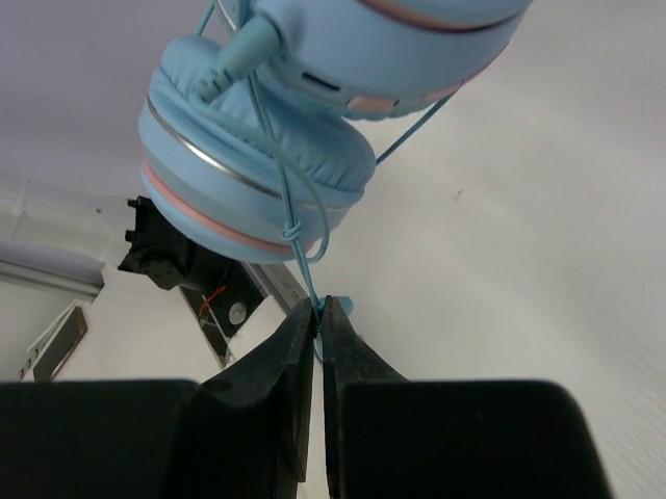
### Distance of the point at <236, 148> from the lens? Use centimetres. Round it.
Around 11 centimetres.

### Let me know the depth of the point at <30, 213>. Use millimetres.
Estimated at 378 millimetres.

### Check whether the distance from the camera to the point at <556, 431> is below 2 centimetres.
no

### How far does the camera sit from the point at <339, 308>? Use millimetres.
Its depth is about 130 millimetres.

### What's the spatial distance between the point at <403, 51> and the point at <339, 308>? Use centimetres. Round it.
Just about 8 centimetres.

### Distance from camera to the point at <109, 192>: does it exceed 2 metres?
no

